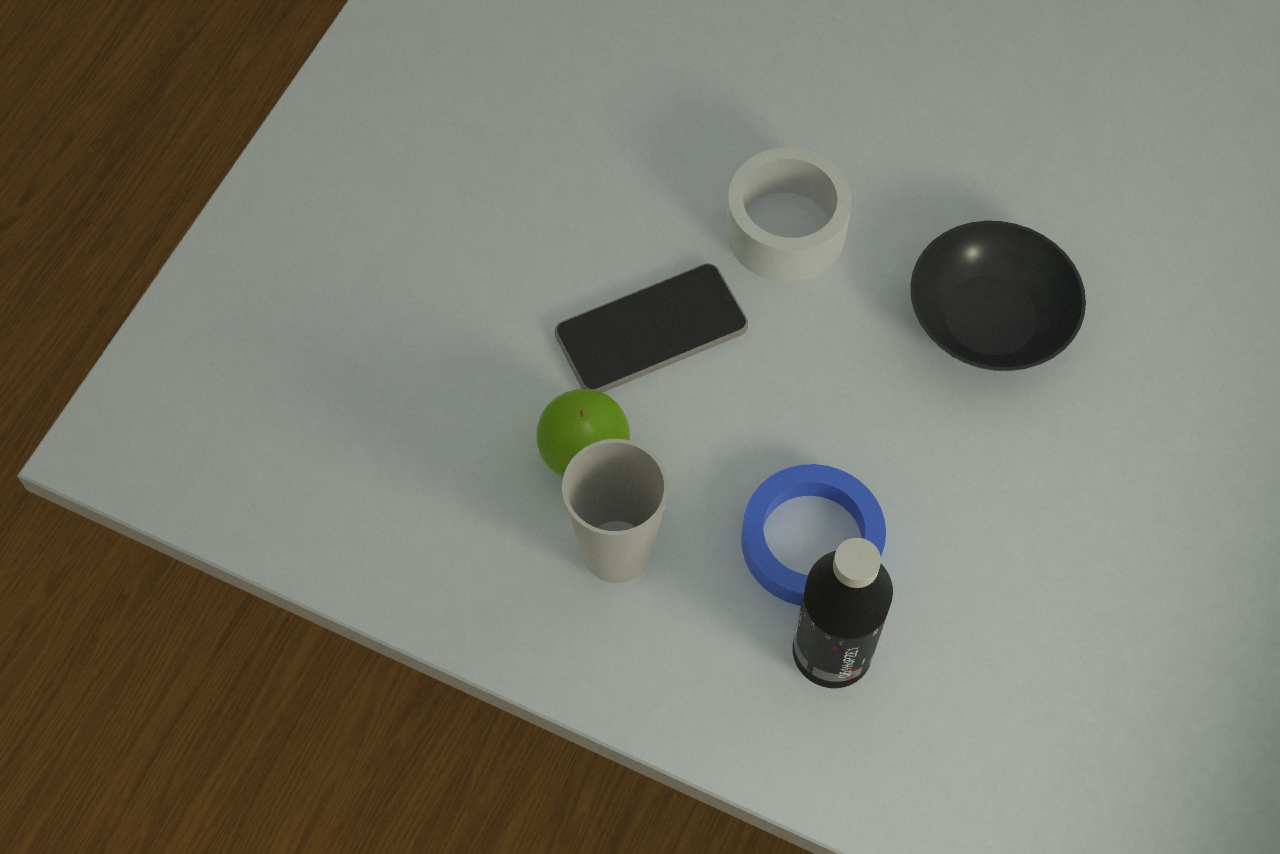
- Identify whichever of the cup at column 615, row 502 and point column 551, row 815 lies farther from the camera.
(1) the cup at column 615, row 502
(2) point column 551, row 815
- 2
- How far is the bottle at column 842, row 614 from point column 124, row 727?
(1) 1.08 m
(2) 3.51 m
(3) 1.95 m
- 1
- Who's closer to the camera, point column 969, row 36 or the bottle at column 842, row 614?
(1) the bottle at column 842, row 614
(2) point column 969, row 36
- 1
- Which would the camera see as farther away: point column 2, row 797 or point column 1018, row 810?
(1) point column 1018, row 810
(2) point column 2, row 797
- 2
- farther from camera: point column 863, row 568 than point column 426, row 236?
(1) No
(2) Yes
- 1
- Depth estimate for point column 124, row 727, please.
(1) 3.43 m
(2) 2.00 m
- 2
